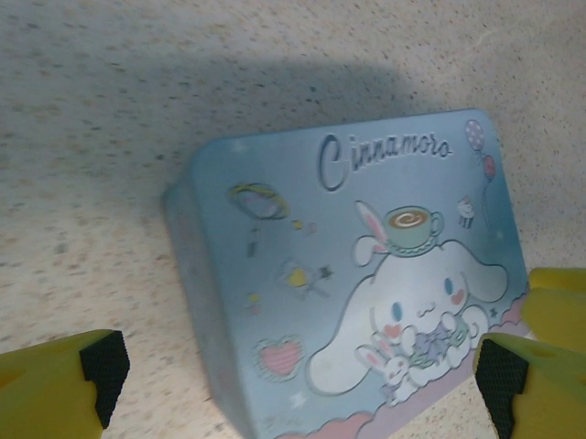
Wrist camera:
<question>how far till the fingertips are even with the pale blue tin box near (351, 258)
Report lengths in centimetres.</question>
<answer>5.2 cm</answer>
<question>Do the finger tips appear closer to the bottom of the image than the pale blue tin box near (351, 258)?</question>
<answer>yes</answer>
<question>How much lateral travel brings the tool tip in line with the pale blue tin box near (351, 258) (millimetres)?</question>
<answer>right by 21 mm</answer>
